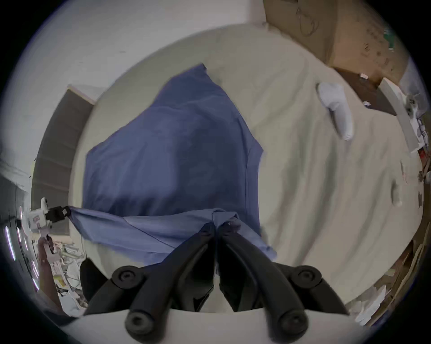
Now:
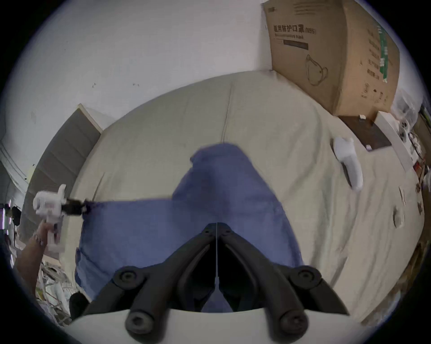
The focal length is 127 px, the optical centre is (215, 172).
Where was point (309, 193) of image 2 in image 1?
[282, 131]
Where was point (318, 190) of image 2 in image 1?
[294, 129]
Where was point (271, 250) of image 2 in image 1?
[232, 188]
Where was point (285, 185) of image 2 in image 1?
[254, 122]
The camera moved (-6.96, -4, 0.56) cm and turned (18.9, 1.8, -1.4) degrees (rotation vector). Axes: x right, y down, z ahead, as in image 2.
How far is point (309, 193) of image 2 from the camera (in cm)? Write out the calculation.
In image 1: (282, 131)
Lens distortion: too large to triangulate
Depth by eye ~ 19.2 cm
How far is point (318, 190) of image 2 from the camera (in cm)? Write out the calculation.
In image 1: (294, 129)
Lens distortion: too large to triangulate
Depth by eye ~ 18.8 cm
